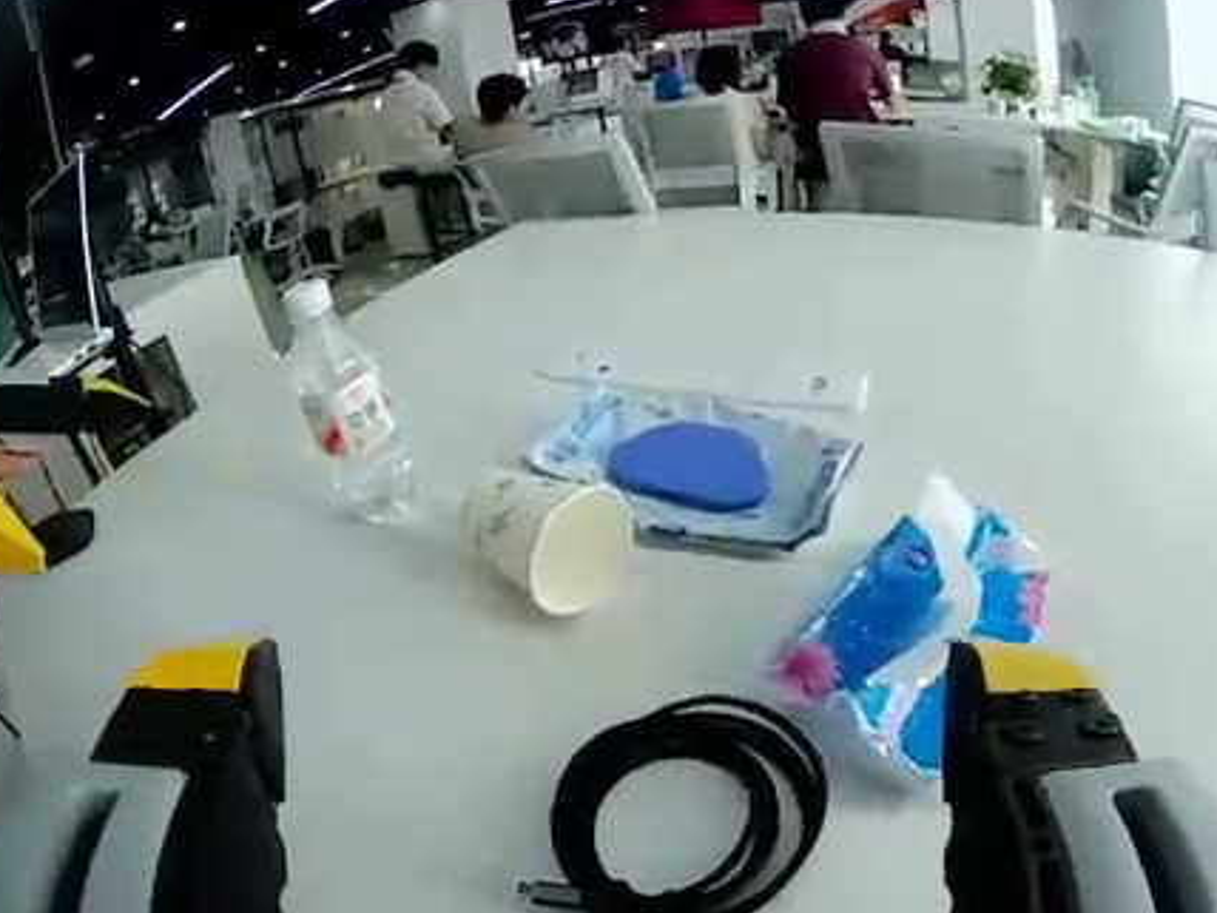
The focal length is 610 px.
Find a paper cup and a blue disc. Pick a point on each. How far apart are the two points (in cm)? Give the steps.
Paper cup: at (553, 533), depth ~ 29.8 cm
Blue disc: at (703, 467), depth ~ 39.2 cm
Difference in the image plane ~ 9.4 cm
Depth difference = 39.2 - 29.8 = 9.4 cm
Distance = sqrt(difference in the image plane**2 + depth difference**2) = sqrt(9.4**2 + 9.4**2) = 13.3 cm
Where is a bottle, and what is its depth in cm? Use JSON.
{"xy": [342, 396], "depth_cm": 36.8}
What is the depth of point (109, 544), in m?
0.436
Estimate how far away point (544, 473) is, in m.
0.410
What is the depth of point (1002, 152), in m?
0.852
